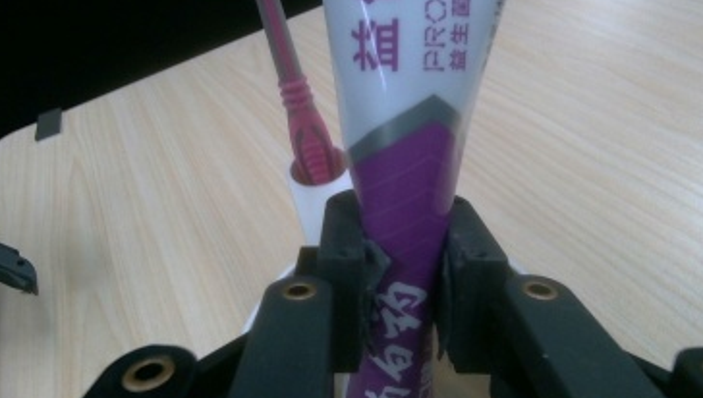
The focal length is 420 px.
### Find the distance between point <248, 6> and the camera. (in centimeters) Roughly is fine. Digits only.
47

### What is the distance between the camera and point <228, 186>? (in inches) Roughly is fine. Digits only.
11

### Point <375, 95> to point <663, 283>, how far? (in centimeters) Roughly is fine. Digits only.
19

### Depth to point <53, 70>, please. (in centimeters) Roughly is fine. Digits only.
42

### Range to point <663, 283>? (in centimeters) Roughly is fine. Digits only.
19

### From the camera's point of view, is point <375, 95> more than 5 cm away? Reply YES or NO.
YES

